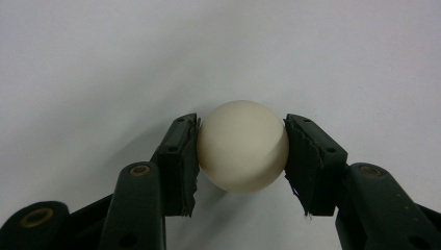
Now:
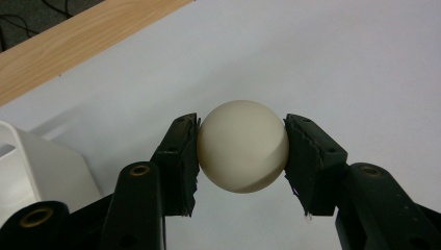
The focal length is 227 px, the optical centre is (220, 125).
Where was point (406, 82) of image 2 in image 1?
[423, 71]
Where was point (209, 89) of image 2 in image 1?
[42, 127]
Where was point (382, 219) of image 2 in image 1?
on the gripper
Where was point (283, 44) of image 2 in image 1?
[196, 13]
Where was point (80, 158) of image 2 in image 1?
out of view
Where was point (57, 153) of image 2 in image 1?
out of view
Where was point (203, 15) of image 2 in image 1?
out of view
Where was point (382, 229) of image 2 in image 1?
on the gripper
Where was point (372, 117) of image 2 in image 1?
[372, 146]
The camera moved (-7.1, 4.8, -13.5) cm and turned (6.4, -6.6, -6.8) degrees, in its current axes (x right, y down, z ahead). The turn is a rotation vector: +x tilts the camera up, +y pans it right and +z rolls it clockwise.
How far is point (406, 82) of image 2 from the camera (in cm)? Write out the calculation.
Same point in image 1: (423, 71)
Lens distortion: small
Without the rotation = (423, 71) rotated by (-6.4, 6.6, 6.8) degrees = (476, 121)
Shift in x = 476 - 406 = 70 px
Pixels from centre = 476 - 220 = 256 px
Depth = (focal length * move right - pixels from centre * move ahead) / shift = (227 * (-7.1) - 256 * (-13.5)) / 70 = (-1611.7 - (-3456)) / 70 = 1844.3 / 70 = 26.3 cm
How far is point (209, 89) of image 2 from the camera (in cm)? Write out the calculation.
Same point in image 1: (42, 127)
Lens distortion: small
Without the rotation = (42, 127) rotated by (-6.4, 6.6, 6.8) degrees = (80, 133)
Shift in x = 80 - 209 = -129 px
Pixels from centre = 80 - 220 = -140 px
Depth = (focal length * move right - pixels from centre * move ahead) / shift = (227 * (-7.1) - (-140) * (-13.5)) / (-129) = (-1611.7 - 1890) / (-129) = -3501.7 / (-129) = 27.1 cm
